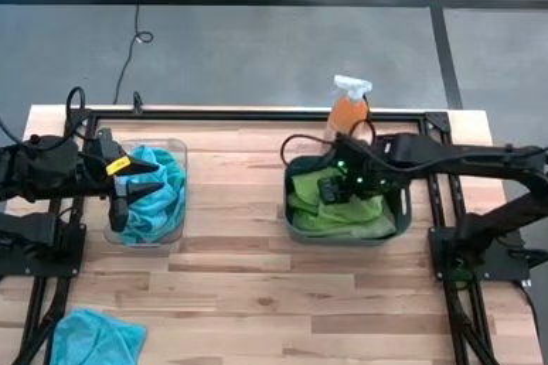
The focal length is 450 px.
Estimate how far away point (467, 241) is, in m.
0.893
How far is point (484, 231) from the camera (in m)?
0.861
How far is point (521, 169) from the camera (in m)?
0.664
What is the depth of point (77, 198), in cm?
73.8
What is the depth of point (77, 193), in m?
0.716
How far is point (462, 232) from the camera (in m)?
0.897
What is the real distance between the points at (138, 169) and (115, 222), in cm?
12.8
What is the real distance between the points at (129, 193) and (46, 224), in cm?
29.9
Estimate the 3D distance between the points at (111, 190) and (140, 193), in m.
0.052
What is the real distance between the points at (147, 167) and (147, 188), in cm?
4.6
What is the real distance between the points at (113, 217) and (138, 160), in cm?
13.0
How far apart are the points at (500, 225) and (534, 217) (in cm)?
7.0
